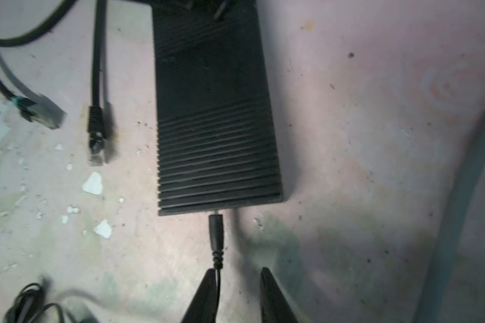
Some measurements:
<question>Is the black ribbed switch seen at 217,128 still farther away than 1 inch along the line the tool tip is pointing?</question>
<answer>yes</answer>
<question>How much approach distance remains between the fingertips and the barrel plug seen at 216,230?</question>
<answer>about 1.6 centimetres</answer>
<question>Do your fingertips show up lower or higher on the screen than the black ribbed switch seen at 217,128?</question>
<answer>lower</answer>
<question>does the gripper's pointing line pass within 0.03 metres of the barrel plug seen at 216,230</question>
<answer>yes</answer>
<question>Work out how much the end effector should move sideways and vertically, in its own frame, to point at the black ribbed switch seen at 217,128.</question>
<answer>left by 0.8 centimetres, up by 6.2 centimetres</answer>
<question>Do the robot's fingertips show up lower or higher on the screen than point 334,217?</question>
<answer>lower</answer>
